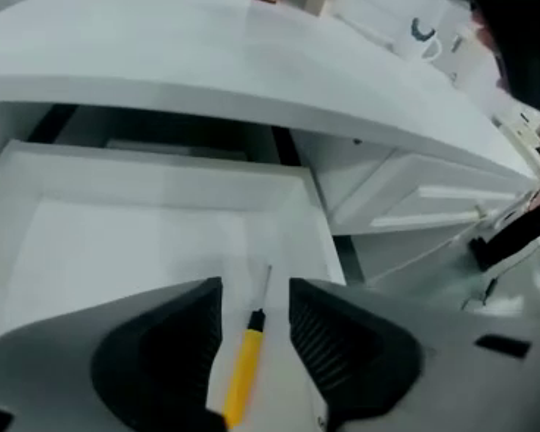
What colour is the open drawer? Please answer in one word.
White
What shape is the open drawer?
The drawer is a shallow rectangular box with an open top.
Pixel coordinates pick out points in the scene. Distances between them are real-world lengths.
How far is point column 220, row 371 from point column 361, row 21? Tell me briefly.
Just about 34.2 inches.
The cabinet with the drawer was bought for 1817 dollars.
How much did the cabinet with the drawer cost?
1817 dollars
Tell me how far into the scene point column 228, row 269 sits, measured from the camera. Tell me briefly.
Depth: 9.2 inches.
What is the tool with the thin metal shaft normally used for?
It is normally used for turning screws to tighten or loosen them.
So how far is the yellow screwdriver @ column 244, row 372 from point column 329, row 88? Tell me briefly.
Straight line: 9.7 inches.
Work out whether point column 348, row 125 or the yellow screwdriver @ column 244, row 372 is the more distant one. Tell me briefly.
the yellow screwdriver @ column 244, row 372
